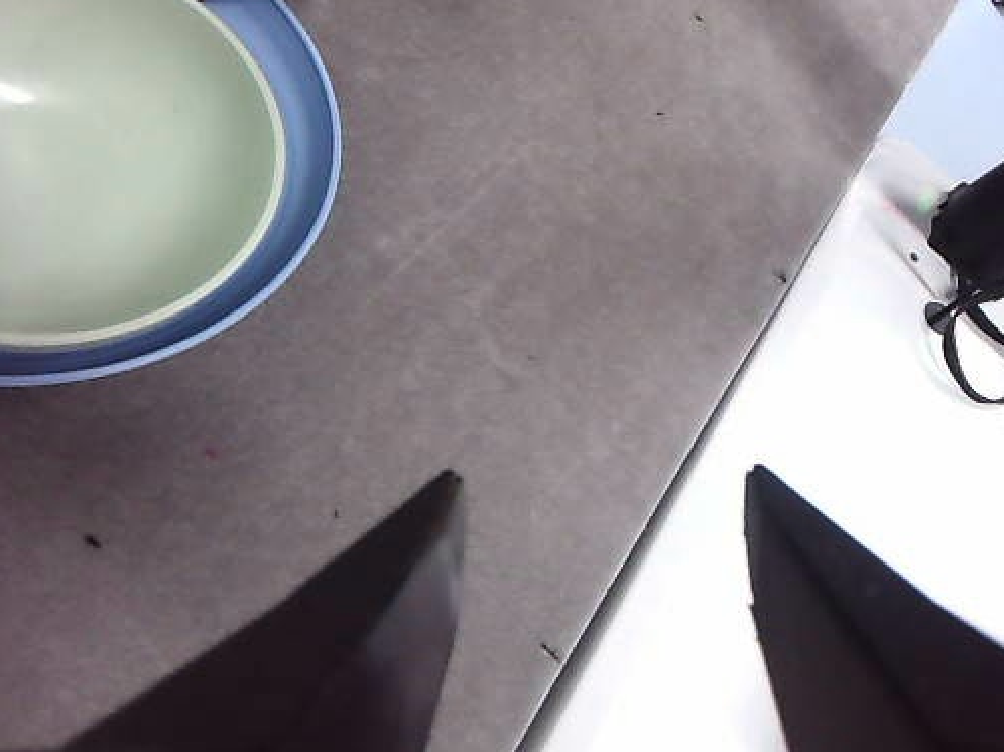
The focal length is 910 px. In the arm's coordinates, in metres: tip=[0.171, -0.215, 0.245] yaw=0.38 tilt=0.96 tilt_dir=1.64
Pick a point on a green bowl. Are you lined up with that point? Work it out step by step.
Green bowl: pixel (115, 154)
Going straight down, the gripper lands at: (343, 692)
Gap right in the image ≈ -0.109 m
Gap up in the image ≈ 0.177 m
Image right, in the arm's axes = (cos(yaw), sin(yaw)) = (cos(0.38), sin(0.38)) = (0.929, 0.371)
Image up, in the arm's axes = (-sin(yaw), cos(yaw)) = (-0.371, 0.929)
Move = gap right × image right + gap up × image up = -0.109 × (0.929, 0.371) + 0.177 × (-0.371, 0.929) = (-0.167, 0.124) m
Goal = tip + move = (0.171, -0.215) + (-0.167, 0.124) = (0.004, -0.091) m
Length of the move = √((-0.167)² + 0.124²) = 0.208 m
Lined up (within 0.02 m)? 0.208 ≥ 0.02, so no
